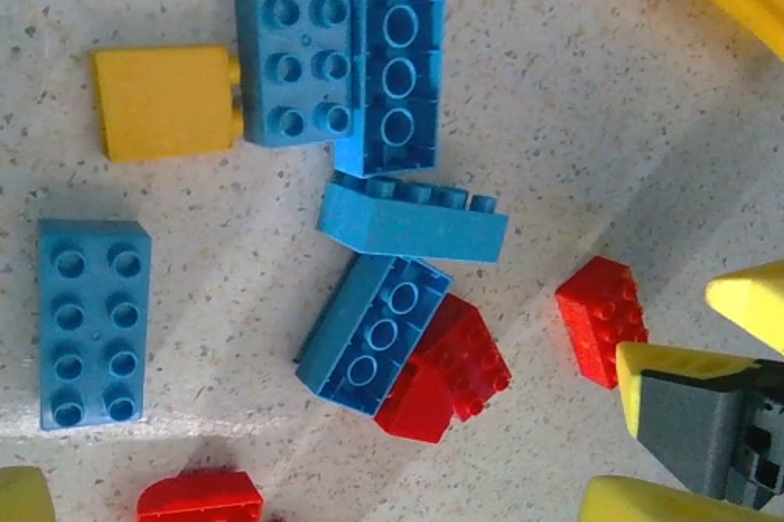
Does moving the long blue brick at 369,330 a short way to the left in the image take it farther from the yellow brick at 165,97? No
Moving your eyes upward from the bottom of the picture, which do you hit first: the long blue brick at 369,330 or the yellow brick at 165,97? The long blue brick
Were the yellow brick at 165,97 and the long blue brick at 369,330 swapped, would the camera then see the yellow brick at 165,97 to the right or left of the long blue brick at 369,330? Right
